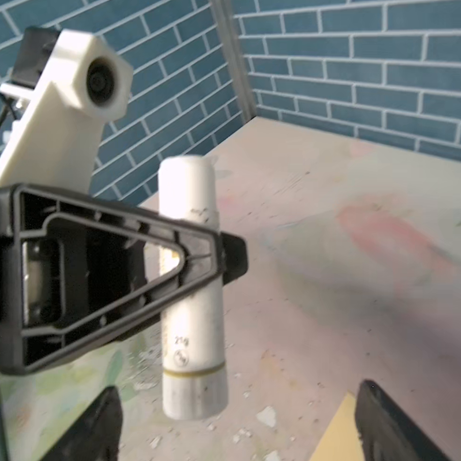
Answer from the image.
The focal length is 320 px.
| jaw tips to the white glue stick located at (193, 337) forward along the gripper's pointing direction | 24 mm. |
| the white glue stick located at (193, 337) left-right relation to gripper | Left. |
